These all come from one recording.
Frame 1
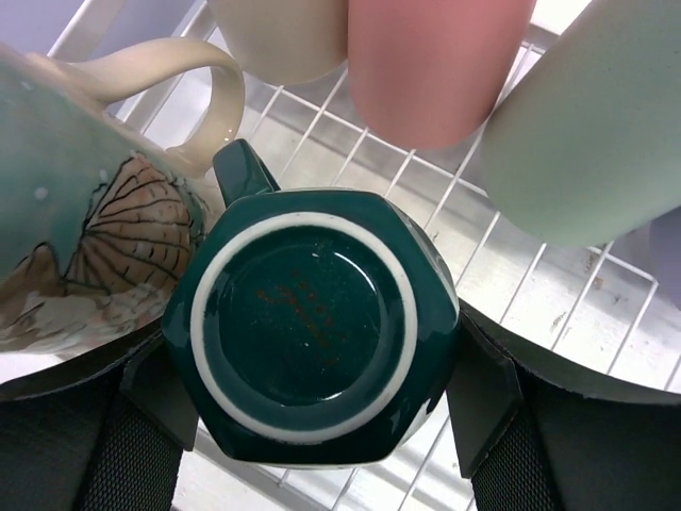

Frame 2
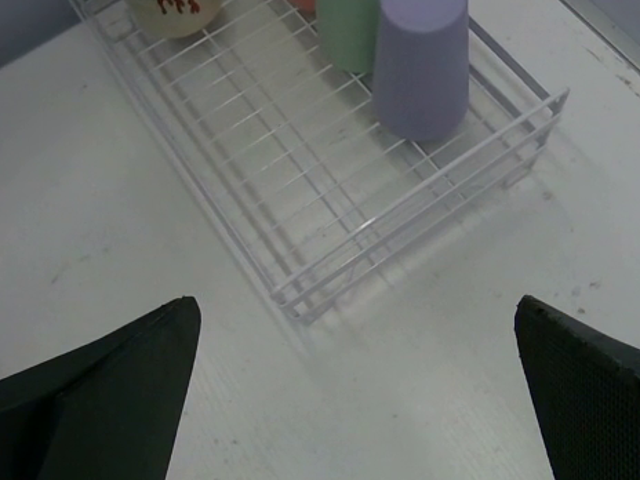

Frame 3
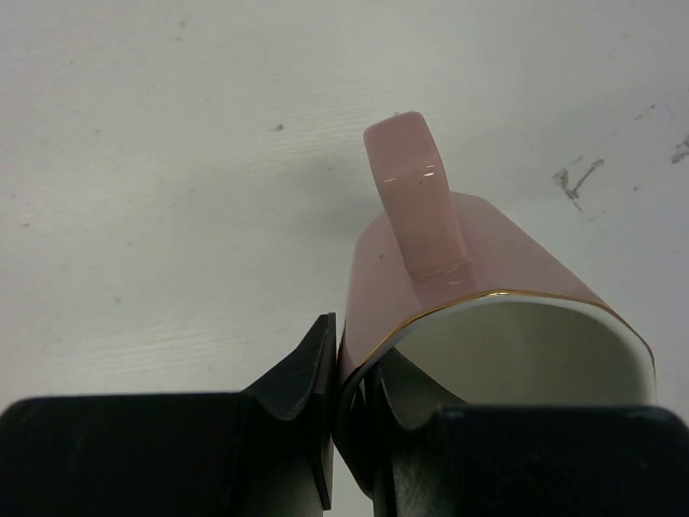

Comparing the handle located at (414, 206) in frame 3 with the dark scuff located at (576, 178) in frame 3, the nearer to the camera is the handle.
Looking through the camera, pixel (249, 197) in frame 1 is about 9.7 cm away.
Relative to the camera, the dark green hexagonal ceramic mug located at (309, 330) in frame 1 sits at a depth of 9.6 cm.
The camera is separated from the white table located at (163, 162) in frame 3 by 27.0 cm.
